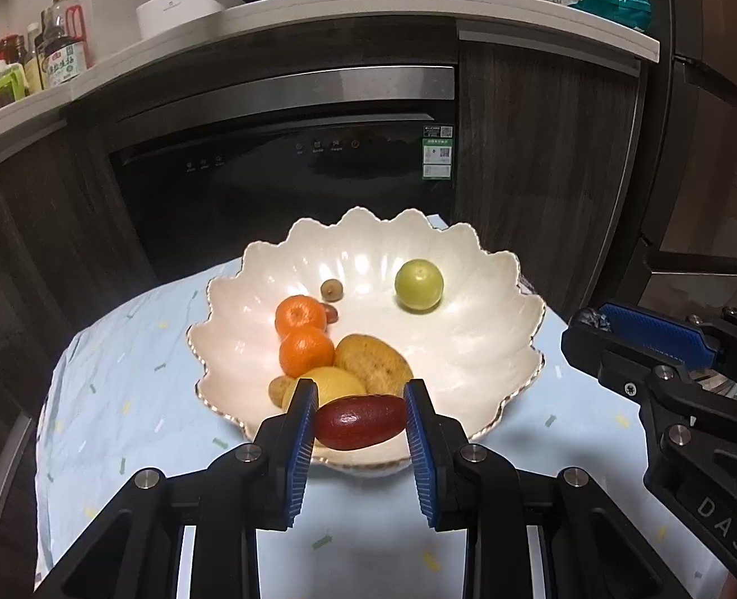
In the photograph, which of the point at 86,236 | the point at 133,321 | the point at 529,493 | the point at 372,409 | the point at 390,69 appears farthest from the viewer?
the point at 86,236

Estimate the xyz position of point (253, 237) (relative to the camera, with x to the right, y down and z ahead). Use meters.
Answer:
(-0.201, -0.109, 0.574)

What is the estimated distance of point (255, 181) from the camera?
0.501 m

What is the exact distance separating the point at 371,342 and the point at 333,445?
159 millimetres

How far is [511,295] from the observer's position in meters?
0.281

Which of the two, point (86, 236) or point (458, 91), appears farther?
point (86, 236)

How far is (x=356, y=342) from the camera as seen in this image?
0.858ft

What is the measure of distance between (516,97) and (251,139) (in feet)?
1.293

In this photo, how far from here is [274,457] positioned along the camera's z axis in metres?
0.078

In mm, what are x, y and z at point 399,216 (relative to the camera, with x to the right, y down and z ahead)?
(35, -91, 368)

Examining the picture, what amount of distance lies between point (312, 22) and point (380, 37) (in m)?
0.094

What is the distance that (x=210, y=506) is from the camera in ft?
0.187

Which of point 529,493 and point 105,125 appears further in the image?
point 105,125

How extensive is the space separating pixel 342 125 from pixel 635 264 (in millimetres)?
558

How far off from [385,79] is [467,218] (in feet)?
0.847

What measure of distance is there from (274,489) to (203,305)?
34.9 centimetres

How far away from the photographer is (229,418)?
0.199 meters

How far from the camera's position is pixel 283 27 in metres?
0.342

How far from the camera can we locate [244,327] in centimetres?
30.1

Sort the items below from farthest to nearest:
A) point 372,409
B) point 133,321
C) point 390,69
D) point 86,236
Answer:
point 86,236
point 390,69
point 133,321
point 372,409

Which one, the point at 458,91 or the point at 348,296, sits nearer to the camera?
the point at 348,296

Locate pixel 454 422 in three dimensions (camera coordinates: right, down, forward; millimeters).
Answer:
(25, 36, 93)

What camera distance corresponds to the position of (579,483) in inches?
2.40
